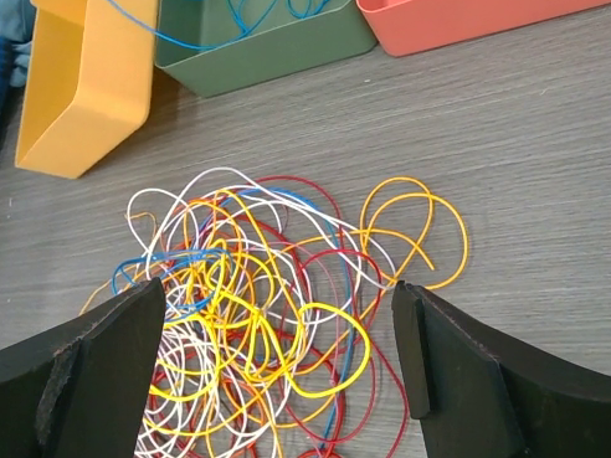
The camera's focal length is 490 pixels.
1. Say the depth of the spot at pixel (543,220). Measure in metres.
The spot at pixel (543,220) lies at roughly 0.301 m from the camera.
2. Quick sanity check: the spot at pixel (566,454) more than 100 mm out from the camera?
nope
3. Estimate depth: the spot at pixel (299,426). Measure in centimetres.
The range from the camera to the spot at pixel (299,426) is 33.2 cm.
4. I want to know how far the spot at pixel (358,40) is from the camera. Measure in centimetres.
In this image, the depth of the spot at pixel (358,40) is roughly 36.6 cm.
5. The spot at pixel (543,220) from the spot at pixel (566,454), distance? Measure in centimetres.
As the crow flies, the spot at pixel (543,220) to the spot at pixel (566,454) is 26.6 cm.
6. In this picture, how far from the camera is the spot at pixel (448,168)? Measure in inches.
The range from the camera to the spot at pixel (448,168) is 13.2 in.
